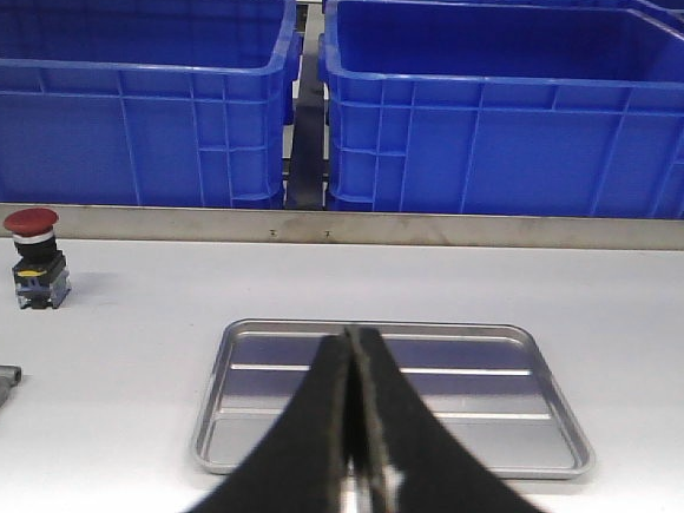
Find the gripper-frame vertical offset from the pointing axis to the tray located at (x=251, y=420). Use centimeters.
17.9 cm down.
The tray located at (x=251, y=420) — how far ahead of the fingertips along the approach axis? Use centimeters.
Around 20.2 cm.
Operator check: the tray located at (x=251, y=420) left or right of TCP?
Left.
